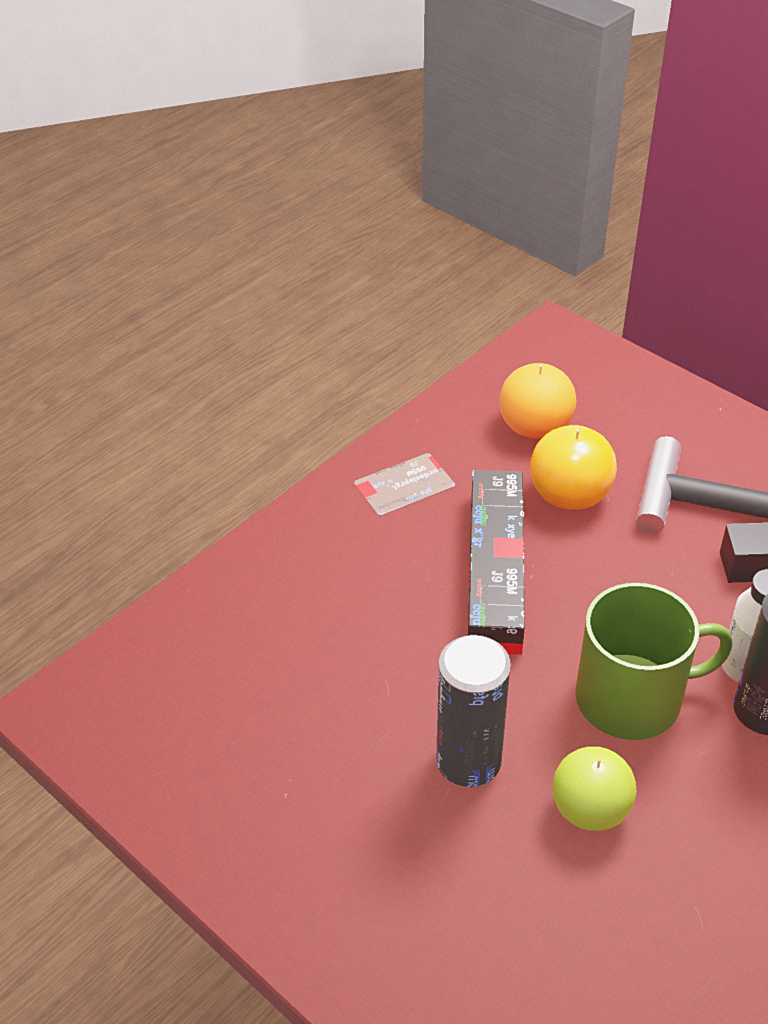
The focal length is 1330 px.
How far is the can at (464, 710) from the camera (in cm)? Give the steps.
Real size ≈ 5.1 cm
Edge pixels: (438, 709), (505, 713)
Apparent size = √((505 - 438)² + (713 - 709)²) = 67 px
Distance = focal length · real size / apparent size = 1330 · 5.1 / 67 = 101.2 cm
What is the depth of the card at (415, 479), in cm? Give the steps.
Real size ≈ 8.5 cm
Edge pixels: (366, 499), (442, 469)
Apparent size = √((442 - 366)² + (499 - 469)²) = 82 px
Distance = focal length · real size / apparent size = 1330 · 8.5 / 82 = 137.9 cm
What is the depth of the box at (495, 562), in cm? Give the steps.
Real size ≈ 4.7 cm
Edge pixels: (470, 562), (523, 562)
Apparent size = 523 - 470 = 53 px
Distance = focal length · real size / apparent size = 1330 · 4.7 / 53 = 117.9 cm
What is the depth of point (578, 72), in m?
2.60
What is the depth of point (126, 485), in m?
2.47
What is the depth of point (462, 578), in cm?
122.5
